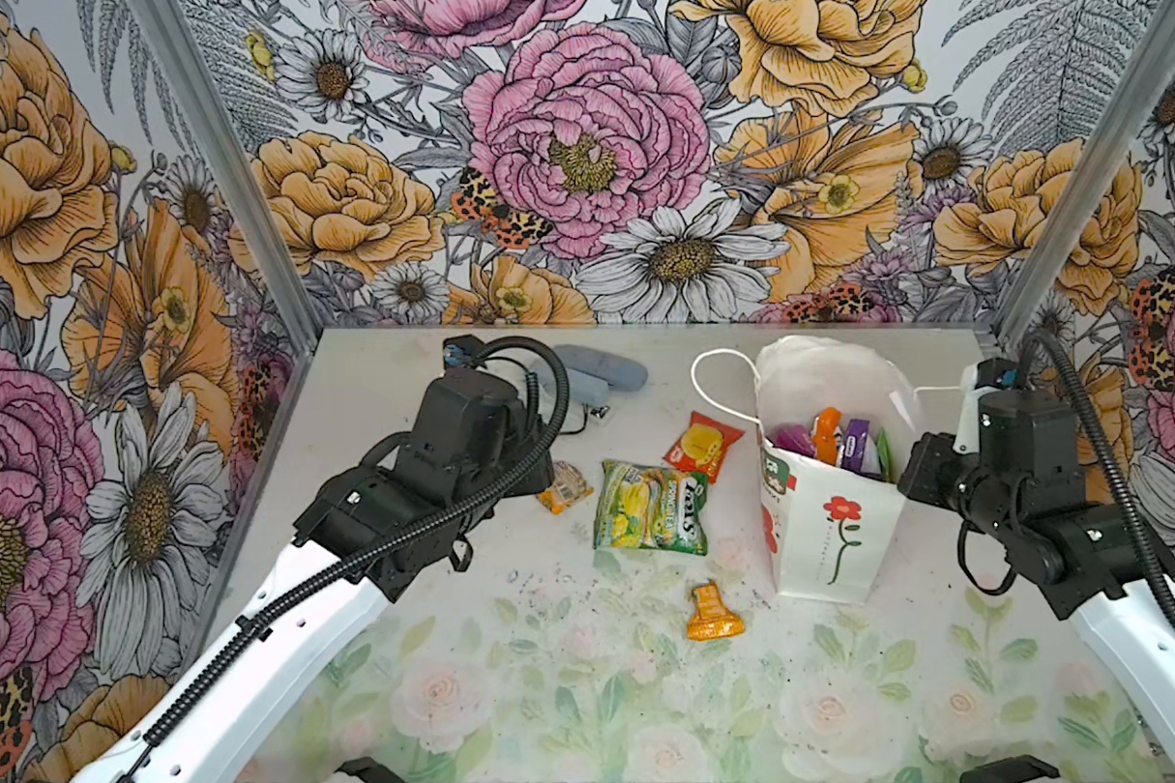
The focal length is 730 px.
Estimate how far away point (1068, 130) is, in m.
1.013
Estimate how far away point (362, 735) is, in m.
0.827
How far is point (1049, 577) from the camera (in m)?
0.513
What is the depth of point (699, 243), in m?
1.139
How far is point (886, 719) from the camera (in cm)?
84.4
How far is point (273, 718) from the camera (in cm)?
43.5
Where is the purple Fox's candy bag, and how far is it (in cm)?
(853, 441), 85.7 cm
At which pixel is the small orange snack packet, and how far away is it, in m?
(712, 621), 0.900 m
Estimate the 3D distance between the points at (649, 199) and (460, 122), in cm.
28.3
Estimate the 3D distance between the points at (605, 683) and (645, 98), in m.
0.739
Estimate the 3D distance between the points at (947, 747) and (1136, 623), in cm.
43.5
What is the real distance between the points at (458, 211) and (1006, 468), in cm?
81.6
